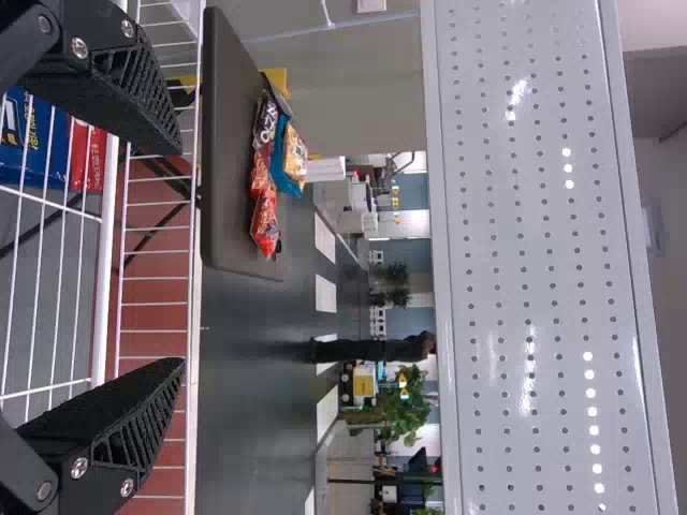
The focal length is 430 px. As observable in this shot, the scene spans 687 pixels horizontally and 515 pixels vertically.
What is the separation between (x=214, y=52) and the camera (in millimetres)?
1210

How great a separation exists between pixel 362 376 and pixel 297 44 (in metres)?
6.75

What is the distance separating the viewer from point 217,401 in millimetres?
2849

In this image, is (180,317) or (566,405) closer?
(566,405)

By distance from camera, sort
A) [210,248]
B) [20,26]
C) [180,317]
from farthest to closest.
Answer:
[180,317], [210,248], [20,26]

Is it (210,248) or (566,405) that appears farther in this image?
(210,248)

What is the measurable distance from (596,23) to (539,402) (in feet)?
1.21

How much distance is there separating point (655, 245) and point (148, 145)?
2.74 metres

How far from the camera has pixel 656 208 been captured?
2269 mm

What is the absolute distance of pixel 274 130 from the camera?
1.53 metres

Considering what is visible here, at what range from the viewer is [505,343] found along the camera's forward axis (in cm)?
37.6

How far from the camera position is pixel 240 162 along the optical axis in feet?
4.40

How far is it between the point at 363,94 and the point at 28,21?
1835 mm

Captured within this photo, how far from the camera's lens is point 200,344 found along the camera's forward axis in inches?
103.67

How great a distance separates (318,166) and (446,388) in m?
2.39

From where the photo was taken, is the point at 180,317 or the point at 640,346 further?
the point at 180,317

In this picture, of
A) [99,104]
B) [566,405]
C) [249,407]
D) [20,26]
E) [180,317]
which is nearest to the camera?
[20,26]

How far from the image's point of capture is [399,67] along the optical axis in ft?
5.51

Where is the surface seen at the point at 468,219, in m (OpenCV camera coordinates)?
(0.113, -0.034, 0.398)

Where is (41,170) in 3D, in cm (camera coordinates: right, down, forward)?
(-30.8, -8.6, 42.0)

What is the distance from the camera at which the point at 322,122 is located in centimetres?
206.2

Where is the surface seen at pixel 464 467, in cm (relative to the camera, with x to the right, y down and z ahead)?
(10.0, 18.4, 36.3)

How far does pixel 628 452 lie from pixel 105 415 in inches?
15.96
